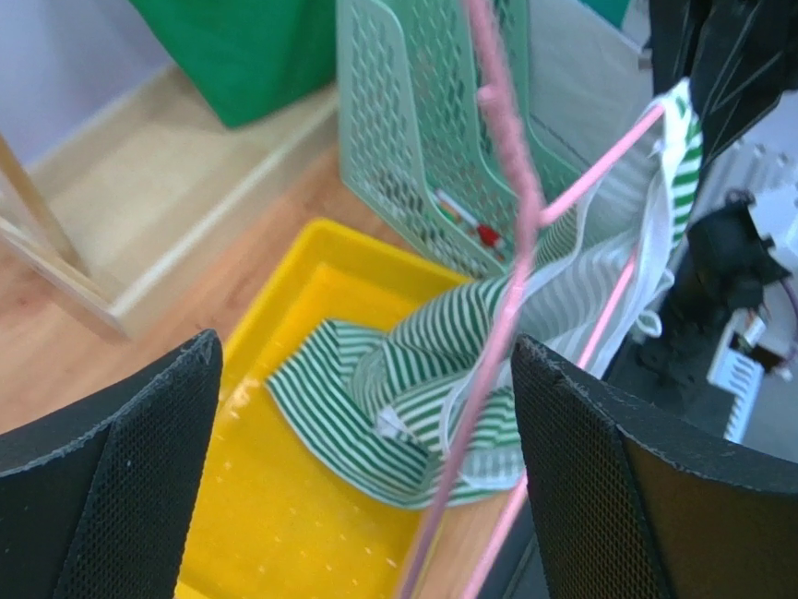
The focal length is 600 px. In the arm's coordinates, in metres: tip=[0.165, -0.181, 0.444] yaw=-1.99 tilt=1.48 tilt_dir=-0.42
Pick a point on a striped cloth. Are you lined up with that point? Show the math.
Striped cloth: at (370, 387)
Spot straight below the gripper: (363, 585)
Gap right in the picture ≈ 0.004 m
Gap up in the picture ≈ 0.161 m
Picture right, in the arm's axes = (cos(yaw), sin(yaw)) = (cos(-1.99), sin(-1.99)) = (-0.407, -0.913)
Picture up, in the arm's axes = (-sin(yaw), cos(yaw)) = (0.913, -0.407)
Move = gap right × picture right + gap up × picture up = 0.004 × (-0.407, -0.913) + 0.161 × (0.913, -0.407) = (0.145, -0.069) m
New position = tip + move = (0.165, -0.181) + (0.145, -0.069) = (0.310, -0.250) m
Length of the move = √(0.145² + (-0.069)²) = 0.161 m
Lined up (within 0.02 m)? 0.161 ≥ 0.02, so no
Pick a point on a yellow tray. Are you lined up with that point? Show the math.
Yellow tray: at (296, 539)
Spot straight below the gripper: (363, 585)
Gap right in the picture ≈ -0.060 m
Gap up in the picture ≈ 0.036 m
Picture right, in the arm's axes = (cos(yaw), sin(yaw)) = (cos(-1.99), sin(-1.99)) = (-0.407, -0.913)
Picture up, in the arm's axes = (-sin(yaw), cos(yaw)) = (0.913, -0.407)
Move = gap right × picture right + gap up × picture up = -0.060 × (-0.407, -0.913) + 0.036 × (0.913, -0.407) = (0.057, 0.040) m
New position = tip + move = (0.165, -0.181) + (0.057, 0.040) = (0.222, -0.141) m
Length of the move = √(0.057² + 0.040²) = 0.070 m
Lined up (within 0.02 m)? 0.070 ≥ 0.02, so no
